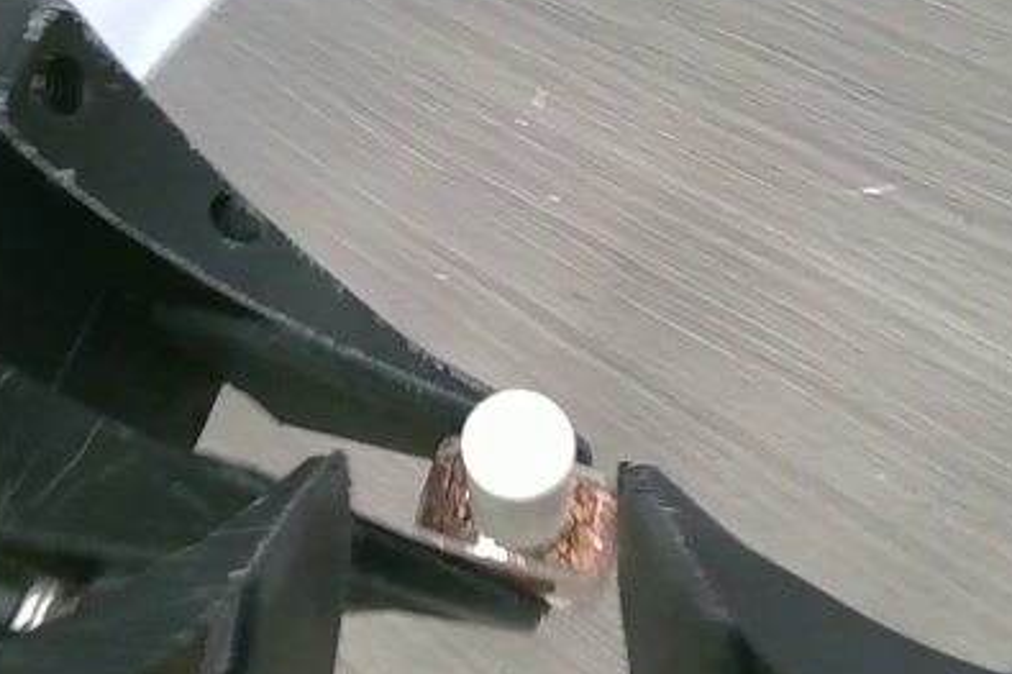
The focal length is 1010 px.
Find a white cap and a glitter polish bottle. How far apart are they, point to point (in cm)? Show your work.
White cap: at (521, 434), depth: about 13.8 cm
Glitter polish bottle: at (508, 501), depth: about 13.8 cm
Offset in the image plane: about 0.9 cm
Depth offset = 13.8 - 13.8 = 0.0 cm
Distance = sqrt(offset in the image plane^2 + depth offset^2) = sqrt(0.9^2 + 0.0^2) = 0.9 cm
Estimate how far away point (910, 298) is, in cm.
46.7
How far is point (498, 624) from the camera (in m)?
0.179
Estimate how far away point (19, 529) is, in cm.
13.1
